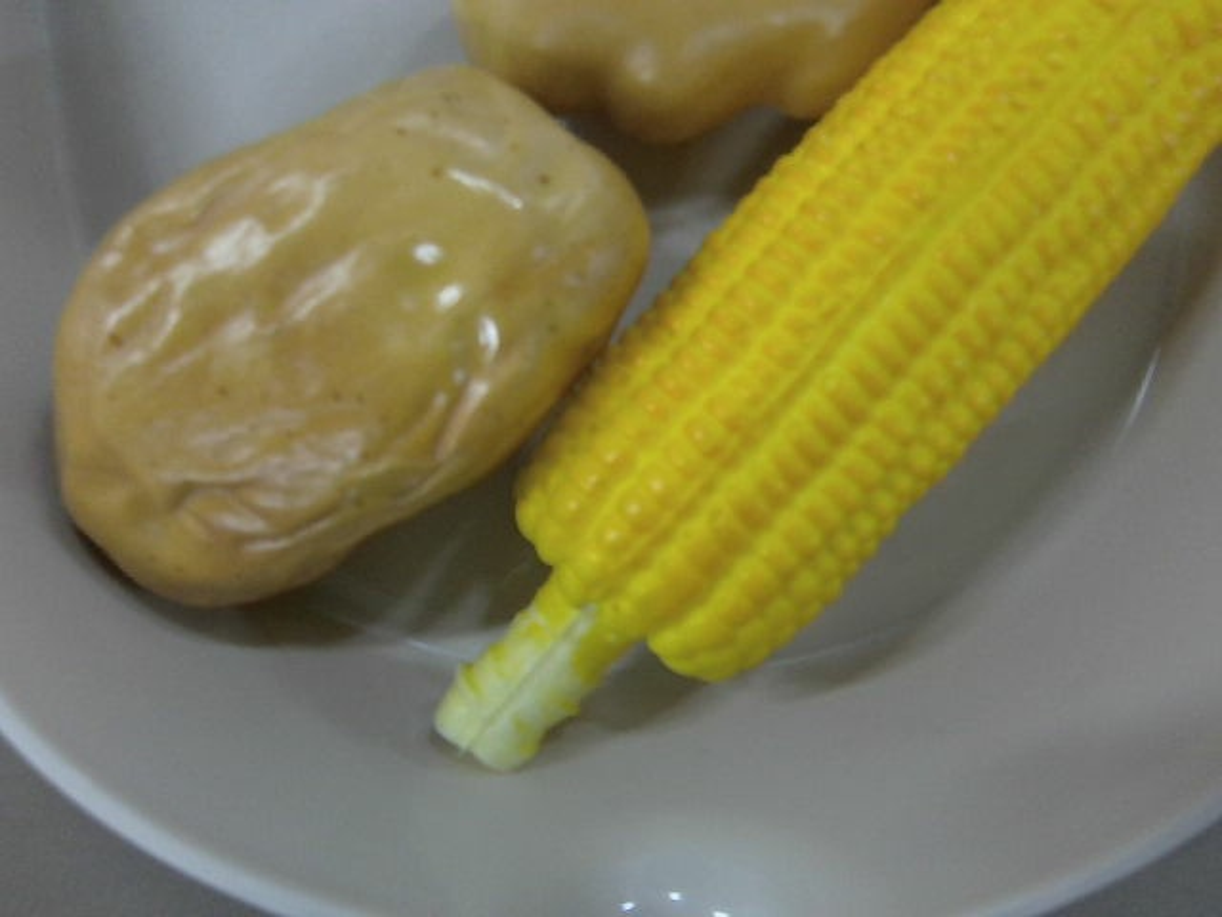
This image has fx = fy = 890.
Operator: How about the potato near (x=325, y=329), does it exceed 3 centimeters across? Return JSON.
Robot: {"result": true}
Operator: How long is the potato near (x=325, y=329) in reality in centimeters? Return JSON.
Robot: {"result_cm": 8.7}
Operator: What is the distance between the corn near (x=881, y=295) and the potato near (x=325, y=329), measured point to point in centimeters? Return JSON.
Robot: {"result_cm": 7.3}
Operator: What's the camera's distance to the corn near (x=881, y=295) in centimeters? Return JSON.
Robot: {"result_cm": 11.9}
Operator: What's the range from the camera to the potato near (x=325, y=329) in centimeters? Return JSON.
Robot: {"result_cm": 11.4}
